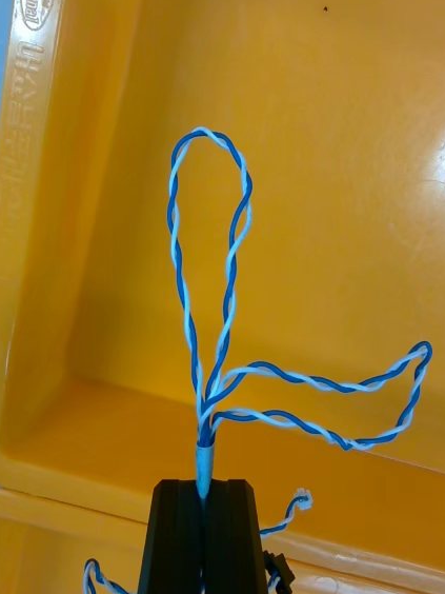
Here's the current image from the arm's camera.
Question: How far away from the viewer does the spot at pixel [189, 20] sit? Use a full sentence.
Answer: The camera is separated from the spot at pixel [189, 20] by 172 millimetres.

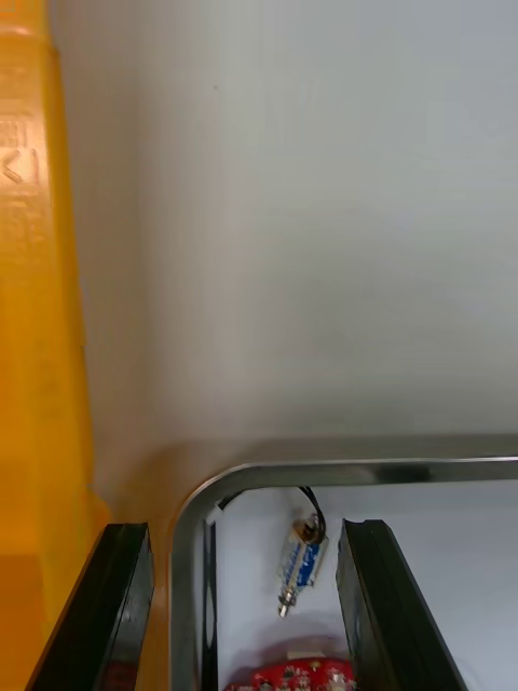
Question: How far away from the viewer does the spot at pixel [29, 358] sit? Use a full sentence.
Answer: The camera is separated from the spot at pixel [29, 358] by 113 millimetres.

